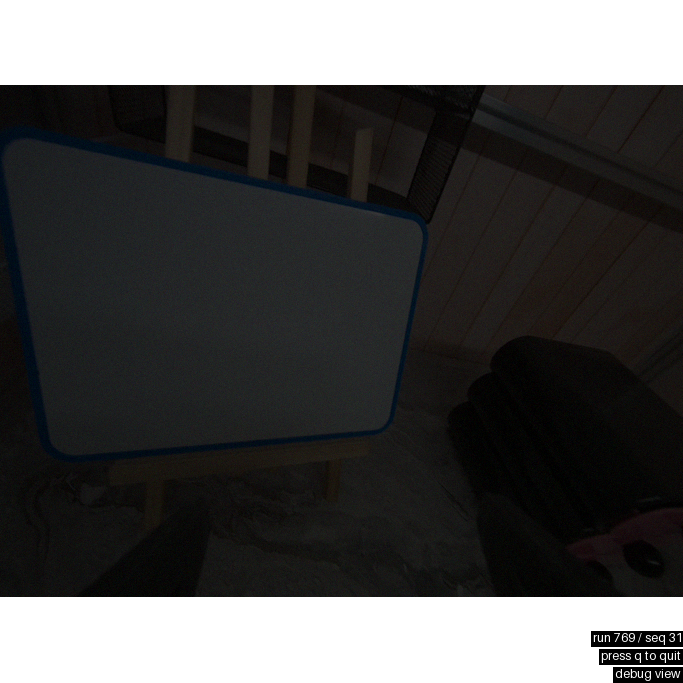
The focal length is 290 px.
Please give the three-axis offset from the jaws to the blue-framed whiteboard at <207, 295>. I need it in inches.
3.7 inches to the left; 1.0 inches up; 5.0 inches forward
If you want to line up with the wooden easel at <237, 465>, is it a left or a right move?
left
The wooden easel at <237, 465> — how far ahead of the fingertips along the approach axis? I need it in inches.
4.5 inches
